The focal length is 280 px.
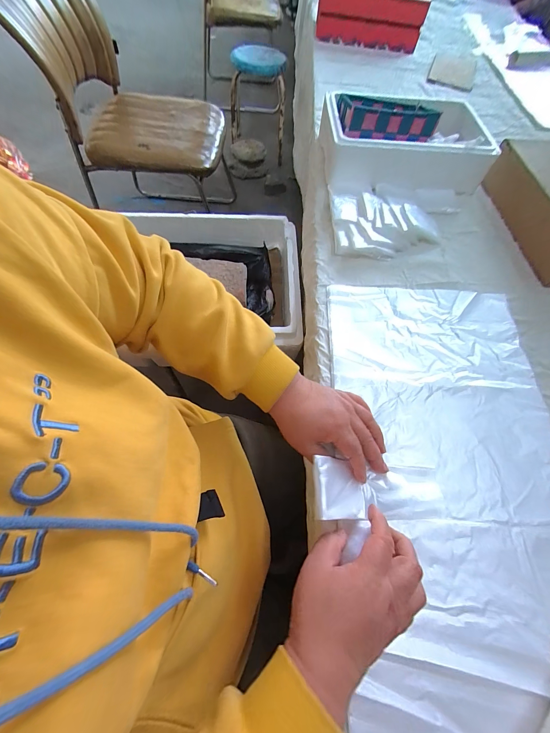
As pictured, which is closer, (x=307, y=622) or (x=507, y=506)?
(x=307, y=622)

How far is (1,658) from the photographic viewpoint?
4.98 inches

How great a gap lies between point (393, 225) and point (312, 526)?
1.638 feet

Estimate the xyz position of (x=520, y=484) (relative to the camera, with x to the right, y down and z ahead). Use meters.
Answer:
(0.306, 0.147, 0.352)

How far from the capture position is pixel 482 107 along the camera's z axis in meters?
0.760

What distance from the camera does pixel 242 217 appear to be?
620 millimetres

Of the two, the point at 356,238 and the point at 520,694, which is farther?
the point at 356,238

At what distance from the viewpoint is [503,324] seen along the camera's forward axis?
449mm

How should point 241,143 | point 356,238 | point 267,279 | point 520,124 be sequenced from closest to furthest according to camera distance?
point 356,238, point 267,279, point 520,124, point 241,143

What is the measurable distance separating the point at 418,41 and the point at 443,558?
132.0 cm

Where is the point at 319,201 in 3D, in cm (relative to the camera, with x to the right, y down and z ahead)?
(8.8, -32.6, 55.6)

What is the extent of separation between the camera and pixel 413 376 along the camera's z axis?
15.93 inches

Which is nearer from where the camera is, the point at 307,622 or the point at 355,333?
the point at 307,622

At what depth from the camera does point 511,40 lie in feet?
2.936

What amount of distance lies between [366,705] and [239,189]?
5.597 feet

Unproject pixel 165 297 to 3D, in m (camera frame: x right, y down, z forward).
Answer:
(-0.116, -0.073, 0.298)

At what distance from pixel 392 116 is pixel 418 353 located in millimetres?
468

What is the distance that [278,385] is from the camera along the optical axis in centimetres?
32.5

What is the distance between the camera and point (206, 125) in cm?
98.3

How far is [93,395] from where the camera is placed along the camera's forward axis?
7.60 inches

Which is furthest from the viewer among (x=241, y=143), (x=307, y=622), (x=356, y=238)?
(x=241, y=143)

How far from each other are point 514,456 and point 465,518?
112mm

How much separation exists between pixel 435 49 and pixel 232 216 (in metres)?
0.894
